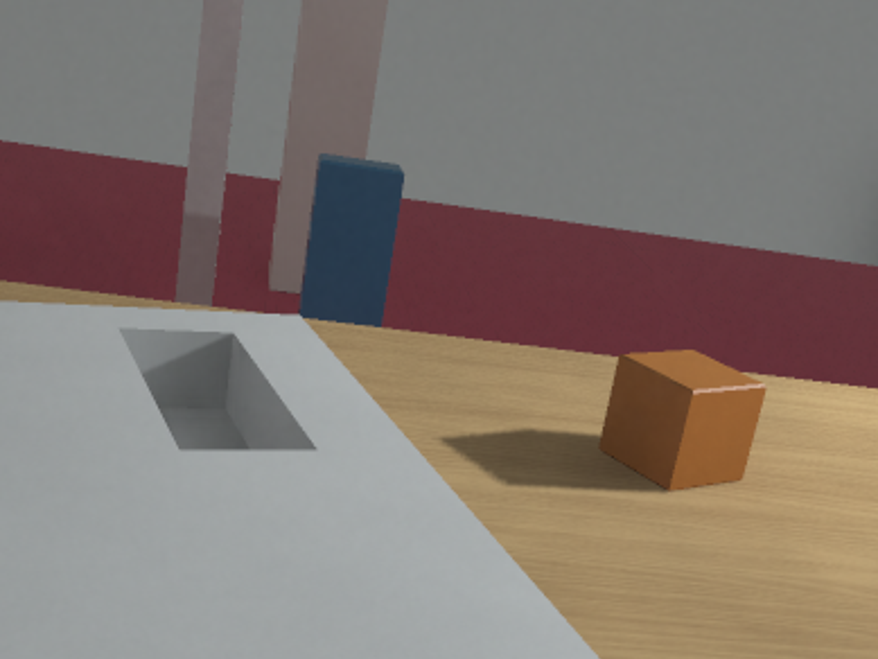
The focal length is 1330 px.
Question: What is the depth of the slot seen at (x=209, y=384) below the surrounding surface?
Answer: 2 cm

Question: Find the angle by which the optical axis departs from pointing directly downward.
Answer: 74°

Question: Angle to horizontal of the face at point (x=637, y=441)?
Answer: 90°

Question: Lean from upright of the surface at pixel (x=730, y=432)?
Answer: 0°

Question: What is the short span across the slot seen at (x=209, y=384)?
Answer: 3 cm

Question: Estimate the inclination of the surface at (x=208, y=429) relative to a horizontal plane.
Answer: 0°

